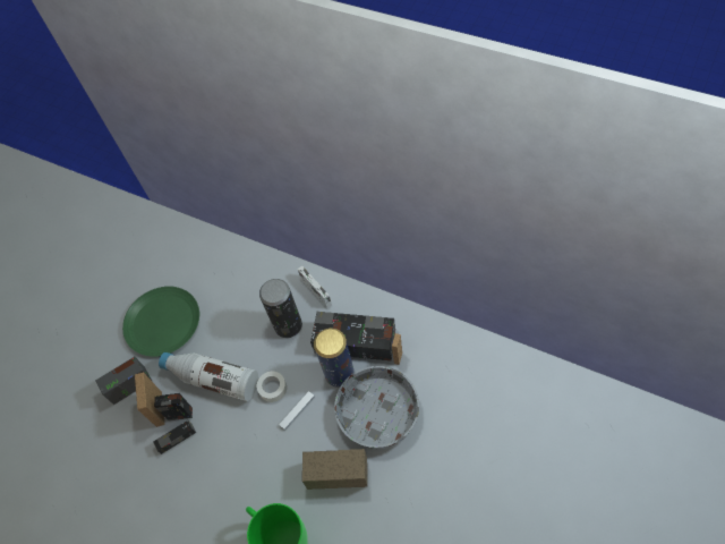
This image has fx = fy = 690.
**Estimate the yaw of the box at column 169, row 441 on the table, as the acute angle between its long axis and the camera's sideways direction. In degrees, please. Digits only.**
33

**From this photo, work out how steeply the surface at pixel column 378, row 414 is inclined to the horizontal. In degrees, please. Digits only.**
0

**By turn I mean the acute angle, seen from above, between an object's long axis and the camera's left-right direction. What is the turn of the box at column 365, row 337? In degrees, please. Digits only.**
8

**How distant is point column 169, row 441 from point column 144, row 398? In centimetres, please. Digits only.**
9

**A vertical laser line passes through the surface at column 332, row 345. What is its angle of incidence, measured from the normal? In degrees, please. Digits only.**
0

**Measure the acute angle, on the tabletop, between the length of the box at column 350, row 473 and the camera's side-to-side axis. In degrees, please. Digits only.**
1

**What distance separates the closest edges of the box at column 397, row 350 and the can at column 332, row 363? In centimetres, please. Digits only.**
7

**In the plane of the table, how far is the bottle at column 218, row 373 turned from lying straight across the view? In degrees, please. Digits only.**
18

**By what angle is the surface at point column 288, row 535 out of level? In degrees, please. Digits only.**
0

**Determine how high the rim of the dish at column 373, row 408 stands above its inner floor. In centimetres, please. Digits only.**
3

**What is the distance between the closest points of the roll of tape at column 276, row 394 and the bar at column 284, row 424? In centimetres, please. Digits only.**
3

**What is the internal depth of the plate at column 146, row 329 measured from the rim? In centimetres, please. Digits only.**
1

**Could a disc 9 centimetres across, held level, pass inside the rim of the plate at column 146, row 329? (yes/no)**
Yes

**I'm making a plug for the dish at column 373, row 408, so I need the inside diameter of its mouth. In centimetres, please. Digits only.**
14

